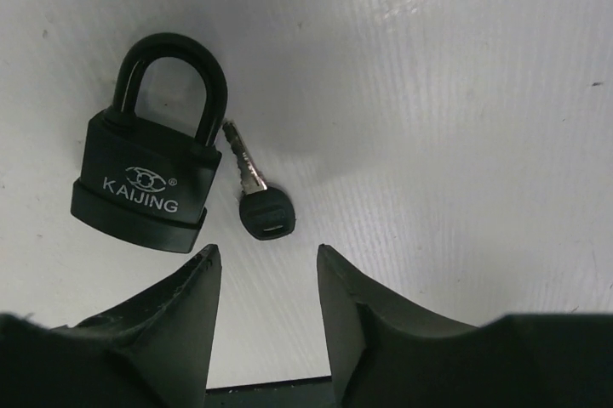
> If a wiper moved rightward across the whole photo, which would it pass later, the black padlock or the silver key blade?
the silver key blade
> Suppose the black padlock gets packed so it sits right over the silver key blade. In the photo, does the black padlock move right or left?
right
